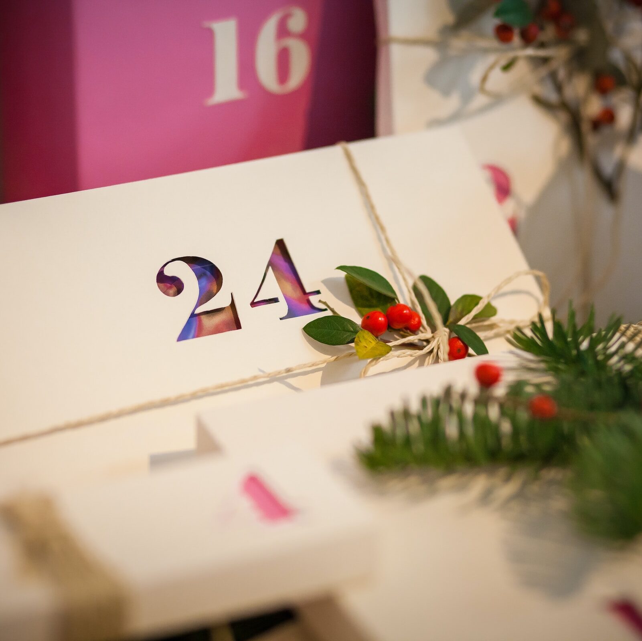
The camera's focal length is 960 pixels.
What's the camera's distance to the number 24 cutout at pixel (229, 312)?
36.7 cm
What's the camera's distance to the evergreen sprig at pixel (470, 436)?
27.8 cm
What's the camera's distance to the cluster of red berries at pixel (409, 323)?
36.7 cm
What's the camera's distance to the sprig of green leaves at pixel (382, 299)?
37.8 cm
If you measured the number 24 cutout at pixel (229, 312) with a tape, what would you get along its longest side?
5.9 cm
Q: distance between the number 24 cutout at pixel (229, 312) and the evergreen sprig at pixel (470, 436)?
12.3 cm
